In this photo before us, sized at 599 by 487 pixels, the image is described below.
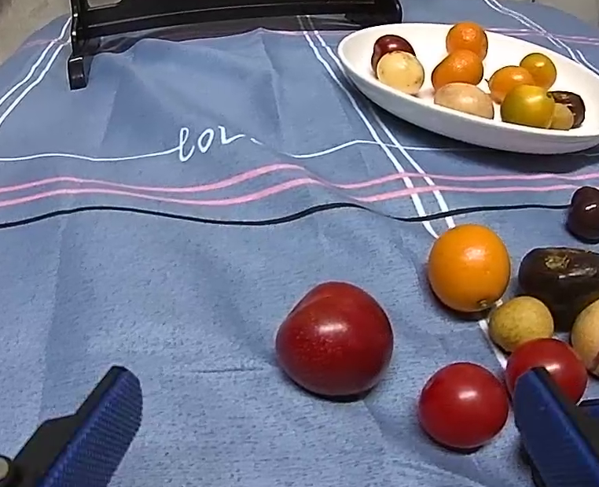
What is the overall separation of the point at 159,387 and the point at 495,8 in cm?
68.6

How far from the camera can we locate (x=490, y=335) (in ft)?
0.65

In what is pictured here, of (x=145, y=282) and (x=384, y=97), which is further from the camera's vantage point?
(x=384, y=97)

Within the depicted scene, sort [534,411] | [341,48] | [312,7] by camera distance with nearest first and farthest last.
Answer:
[534,411]
[341,48]
[312,7]

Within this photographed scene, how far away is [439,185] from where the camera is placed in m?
0.28

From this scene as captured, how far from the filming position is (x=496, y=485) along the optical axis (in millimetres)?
140

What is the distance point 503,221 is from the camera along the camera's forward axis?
0.26 meters

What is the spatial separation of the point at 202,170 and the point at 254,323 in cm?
12.2

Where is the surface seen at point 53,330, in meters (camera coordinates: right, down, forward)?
(-0.108, 0.038, 0.190)

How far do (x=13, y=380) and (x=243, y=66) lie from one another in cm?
32.0

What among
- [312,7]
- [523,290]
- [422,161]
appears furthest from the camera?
[312,7]

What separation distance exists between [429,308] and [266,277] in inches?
2.99

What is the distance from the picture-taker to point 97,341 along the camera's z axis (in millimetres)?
187

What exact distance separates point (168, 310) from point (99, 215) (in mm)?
80

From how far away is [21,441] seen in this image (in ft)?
0.49

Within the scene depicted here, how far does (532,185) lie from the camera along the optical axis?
0.943 ft

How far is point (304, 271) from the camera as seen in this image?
226 mm

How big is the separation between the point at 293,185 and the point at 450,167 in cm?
10.6

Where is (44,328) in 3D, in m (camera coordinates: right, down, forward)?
(-0.113, 0.038, 0.190)

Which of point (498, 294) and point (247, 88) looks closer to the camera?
point (498, 294)

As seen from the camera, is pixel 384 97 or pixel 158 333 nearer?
pixel 158 333

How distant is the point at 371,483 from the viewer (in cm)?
14.3

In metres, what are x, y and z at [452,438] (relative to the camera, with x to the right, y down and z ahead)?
(0.051, 0.067, 0.149)
